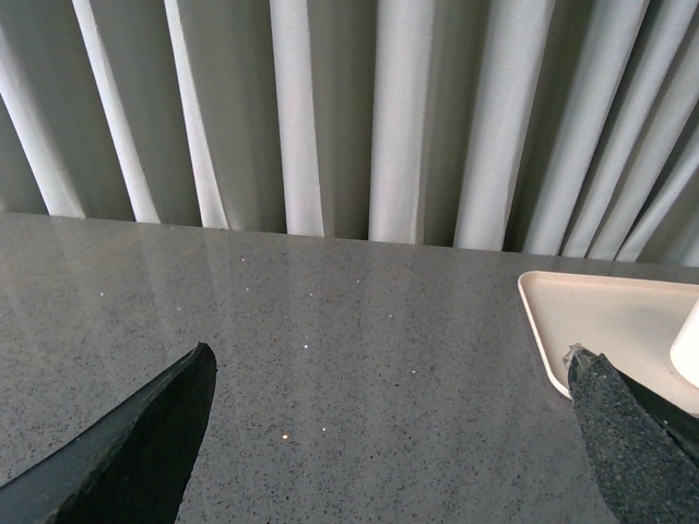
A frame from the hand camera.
**Depth check: which is nearer the camera, point (678, 114) or point (164, 223)?**
Point (678, 114)

**Does point (180, 24) lie beyond 70cm of the camera?**
No

**For this image, determine the depth of point (227, 119). I need it in cm.**
59.4cm

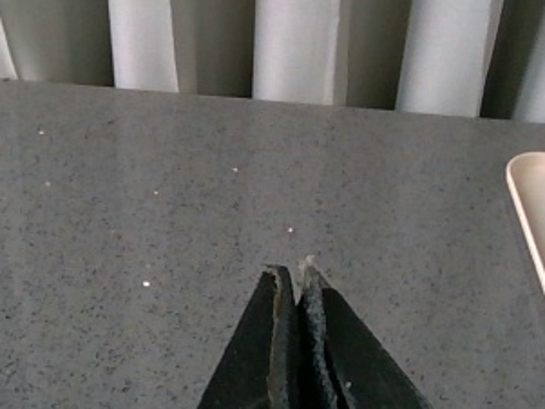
**Depth check: which is nearer the camera, point (100, 361) or point (120, 55)?**
Point (100, 361)

**Does point (250, 26) lie beyond 30cm of the camera?**
Yes

**For this image, determine the depth of point (216, 406). I need it in cm.**
7.3cm

